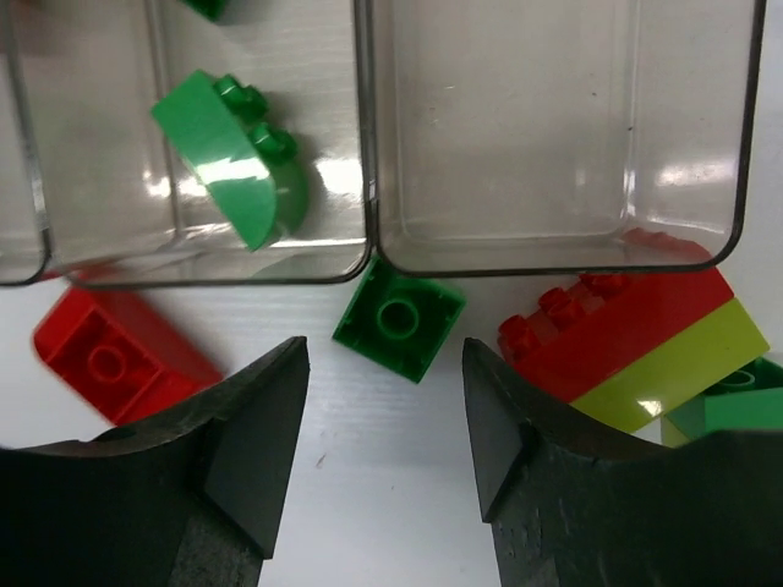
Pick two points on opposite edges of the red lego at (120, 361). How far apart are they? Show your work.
Physical size ≈ 3.7 cm
Edge pixels: (86, 399), (161, 317)
Apparent size = √((161 - 86)² + (399 - 317)²) = 111 px
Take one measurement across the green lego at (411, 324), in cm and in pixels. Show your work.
Physical size ≈ 3.1 cm
Edge pixels: (354, 294), (443, 341)
Apparent size = √((443 - 354)² + (341 - 294)²) = 101 px
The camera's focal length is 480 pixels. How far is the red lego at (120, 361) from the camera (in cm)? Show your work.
Depth = focal length · physical size / apparent size = 480 · 3.7 / 111 = 16.0 cm
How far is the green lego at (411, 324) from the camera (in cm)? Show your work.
Depth = focal length · physical size / apparent size = 480 · 3.1 / 101 = 14.7 cm
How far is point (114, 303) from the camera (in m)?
0.162
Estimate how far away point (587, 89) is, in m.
0.153
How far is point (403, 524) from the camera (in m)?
0.189
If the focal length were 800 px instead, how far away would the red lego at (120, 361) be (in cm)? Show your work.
Depth = focal length · physical size / apparent size = 800 · 3.7 / 111 = 26.7 cm
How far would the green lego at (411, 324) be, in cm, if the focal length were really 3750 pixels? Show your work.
Depth = focal length · physical size / apparent size = 3750 · 3.1 / 101 = 115.1 cm
